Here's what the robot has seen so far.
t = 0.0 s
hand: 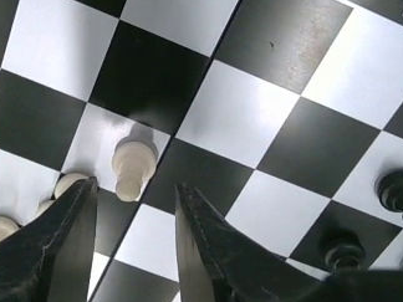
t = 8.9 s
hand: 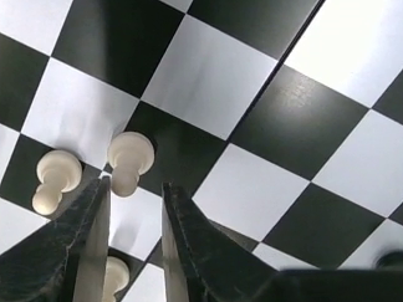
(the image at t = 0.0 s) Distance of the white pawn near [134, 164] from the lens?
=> 175 mm.
